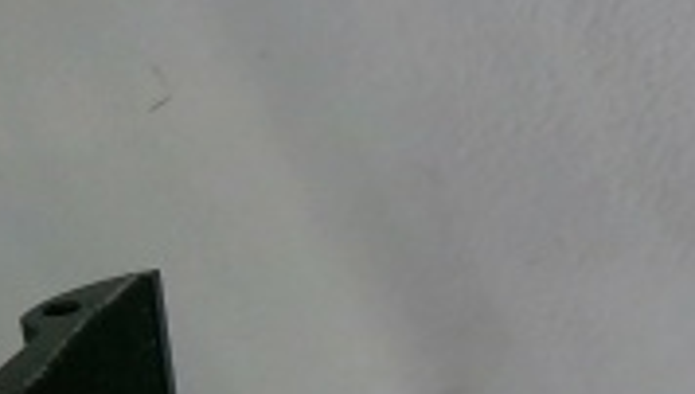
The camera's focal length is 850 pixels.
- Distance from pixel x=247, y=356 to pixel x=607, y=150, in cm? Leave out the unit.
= 8.5
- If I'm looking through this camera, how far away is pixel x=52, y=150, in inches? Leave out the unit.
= 7.0
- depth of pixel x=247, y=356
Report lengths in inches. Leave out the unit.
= 7.1
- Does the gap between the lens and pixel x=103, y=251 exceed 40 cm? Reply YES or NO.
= NO
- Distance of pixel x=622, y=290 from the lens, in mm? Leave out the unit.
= 168
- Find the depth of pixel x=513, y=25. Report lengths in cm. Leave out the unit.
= 16.2
